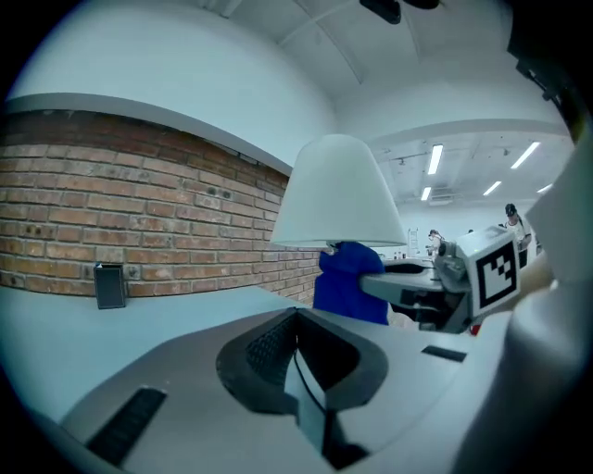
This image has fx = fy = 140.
How far from the shade @ <342, 205> is the surface at <227, 267>? Tell me briefly. -> roughly 609 millimetres
Report the depth value at the shade @ <342, 205>. Tell me briefly. -> Depth: 148 millimetres.
Where along the depth axis is the surface at <354, 203>, counting from the camera? Tell me briefly. -> About 147 millimetres from the camera.
Where along the depth axis is the cloth @ <347, 282>, counting from the camera? Answer in a sentence. -> The camera is 175 millimetres from the cloth @ <347, 282>.
Range to the surface at <371, 348>? Answer in a sentence. -> I'd estimate 49 millimetres.
